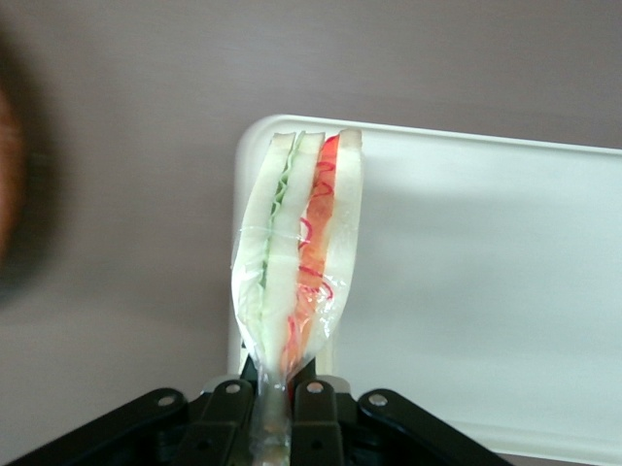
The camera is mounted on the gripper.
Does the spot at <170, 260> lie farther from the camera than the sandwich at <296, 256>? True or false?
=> True.
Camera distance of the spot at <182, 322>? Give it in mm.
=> Roughly 328 mm.
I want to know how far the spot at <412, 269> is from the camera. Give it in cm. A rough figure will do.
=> 30 cm.
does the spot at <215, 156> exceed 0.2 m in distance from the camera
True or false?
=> True.
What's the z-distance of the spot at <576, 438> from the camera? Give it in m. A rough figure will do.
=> The spot at <576, 438> sits about 0.33 m away.
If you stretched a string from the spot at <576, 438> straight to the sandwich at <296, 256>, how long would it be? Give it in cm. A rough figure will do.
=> roughly 36 cm
